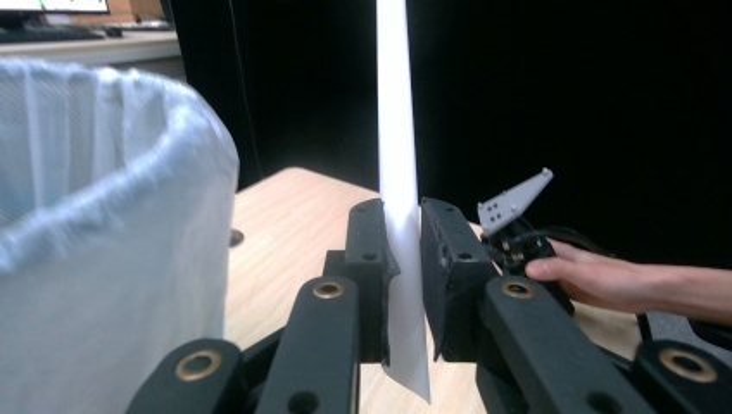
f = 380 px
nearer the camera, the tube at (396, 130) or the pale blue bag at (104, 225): the pale blue bag
